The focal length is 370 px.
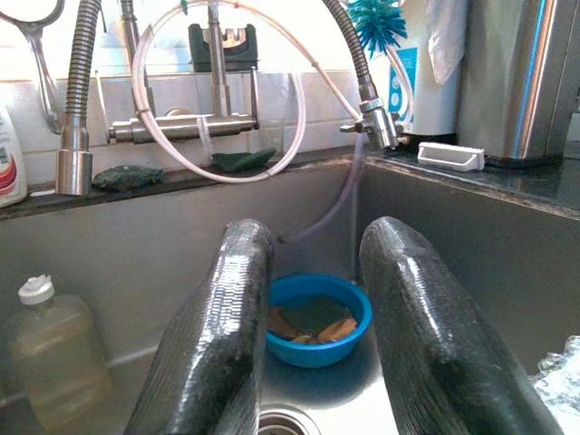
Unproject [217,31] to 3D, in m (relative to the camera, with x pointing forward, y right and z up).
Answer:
(0.440, -0.090, 0.228)

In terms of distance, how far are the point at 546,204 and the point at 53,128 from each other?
53.7cm

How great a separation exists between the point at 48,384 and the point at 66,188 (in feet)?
0.77

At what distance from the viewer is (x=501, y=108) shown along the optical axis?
435 mm

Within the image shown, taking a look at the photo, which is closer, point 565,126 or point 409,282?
point 409,282

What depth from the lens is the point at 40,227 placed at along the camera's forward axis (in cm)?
38.6

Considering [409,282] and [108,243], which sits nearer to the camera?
[409,282]

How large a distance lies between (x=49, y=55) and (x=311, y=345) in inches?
18.44

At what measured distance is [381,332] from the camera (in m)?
0.09

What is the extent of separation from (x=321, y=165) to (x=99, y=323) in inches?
14.16

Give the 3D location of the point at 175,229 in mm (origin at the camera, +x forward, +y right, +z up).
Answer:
(454, -145, -15)

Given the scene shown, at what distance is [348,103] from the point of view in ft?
1.69

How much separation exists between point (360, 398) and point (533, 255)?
0.778 ft

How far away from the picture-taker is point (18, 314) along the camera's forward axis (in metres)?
0.36

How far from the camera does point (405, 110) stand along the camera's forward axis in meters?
0.53

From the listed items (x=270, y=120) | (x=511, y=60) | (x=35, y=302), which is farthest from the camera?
(x=270, y=120)

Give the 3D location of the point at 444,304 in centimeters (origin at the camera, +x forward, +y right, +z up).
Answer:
(6.3, 2.7, -1.5)

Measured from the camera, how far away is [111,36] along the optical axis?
0.42 m

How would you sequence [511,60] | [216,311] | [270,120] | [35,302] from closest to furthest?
1. [216,311]
2. [35,302]
3. [511,60]
4. [270,120]

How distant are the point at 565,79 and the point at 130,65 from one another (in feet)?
1.65

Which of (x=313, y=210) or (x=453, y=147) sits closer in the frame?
(x=453, y=147)

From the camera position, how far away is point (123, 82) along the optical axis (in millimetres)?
426

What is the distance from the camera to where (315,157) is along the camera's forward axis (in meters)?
0.56
